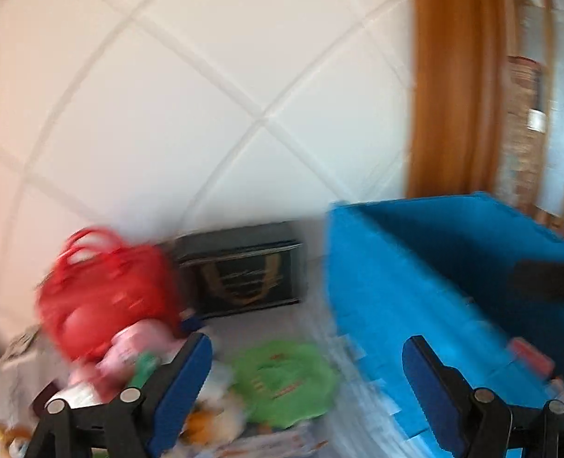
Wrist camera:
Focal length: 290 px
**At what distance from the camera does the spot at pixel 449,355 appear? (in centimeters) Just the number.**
23.2

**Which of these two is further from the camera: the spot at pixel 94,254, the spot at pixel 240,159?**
spot at pixel 240,159

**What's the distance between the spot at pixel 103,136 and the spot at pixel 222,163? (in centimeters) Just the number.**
30.4

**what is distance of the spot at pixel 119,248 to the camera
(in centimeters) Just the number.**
47.5

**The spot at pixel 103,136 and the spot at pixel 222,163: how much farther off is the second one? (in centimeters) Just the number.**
14.1

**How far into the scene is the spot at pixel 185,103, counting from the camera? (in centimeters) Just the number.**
58.7

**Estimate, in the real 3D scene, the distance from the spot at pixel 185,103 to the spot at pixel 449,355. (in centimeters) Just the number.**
67.4

